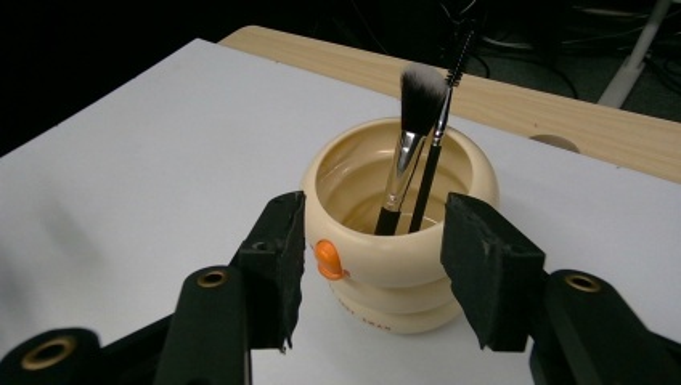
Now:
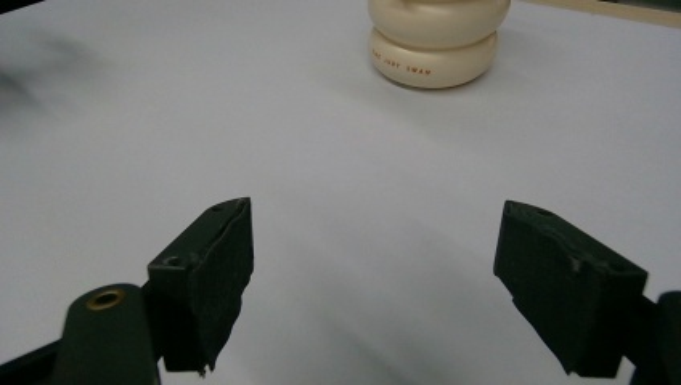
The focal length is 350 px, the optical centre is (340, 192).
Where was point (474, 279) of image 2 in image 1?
out of view
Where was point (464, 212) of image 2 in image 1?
out of view
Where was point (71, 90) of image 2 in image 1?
[27, 295]
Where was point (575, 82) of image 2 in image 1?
hidden
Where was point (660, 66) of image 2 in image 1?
out of view
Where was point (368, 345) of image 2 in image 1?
out of view
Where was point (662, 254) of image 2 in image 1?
out of view
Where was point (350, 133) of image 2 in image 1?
out of view
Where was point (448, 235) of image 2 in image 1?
out of view
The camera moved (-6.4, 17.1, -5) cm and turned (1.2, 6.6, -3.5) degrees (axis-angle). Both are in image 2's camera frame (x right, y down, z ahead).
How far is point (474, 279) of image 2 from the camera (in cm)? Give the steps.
Match in image 1: out of view, so can't triangulate
Estimated depth ≈ 16.4 cm
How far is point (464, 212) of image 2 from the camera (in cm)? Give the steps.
Match in image 1: out of view, so can't triangulate
Estimated depth ≈ 19.0 cm
